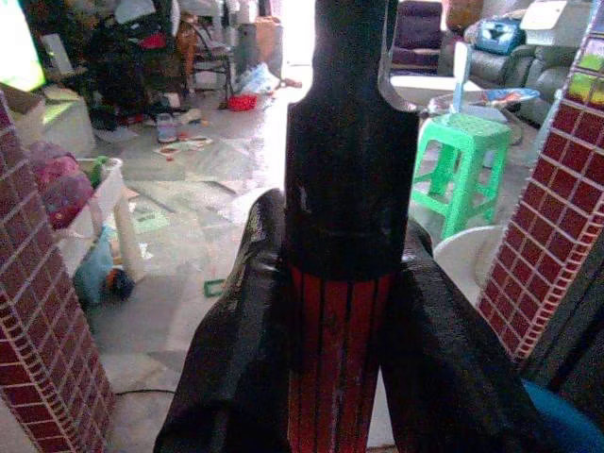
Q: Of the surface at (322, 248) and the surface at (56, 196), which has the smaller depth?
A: The surface at (322, 248) is the nearer one.
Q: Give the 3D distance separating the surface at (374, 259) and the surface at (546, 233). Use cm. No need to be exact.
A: Estimated: 77 cm.
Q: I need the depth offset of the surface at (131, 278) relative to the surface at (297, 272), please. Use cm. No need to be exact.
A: The surface at (131, 278) is farther by 112 cm.
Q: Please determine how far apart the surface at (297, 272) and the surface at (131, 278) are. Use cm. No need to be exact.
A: It comes to 125 cm.
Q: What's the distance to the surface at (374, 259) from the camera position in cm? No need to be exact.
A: It's roughly 7 cm from the lens.
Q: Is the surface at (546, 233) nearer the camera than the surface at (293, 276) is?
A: No.
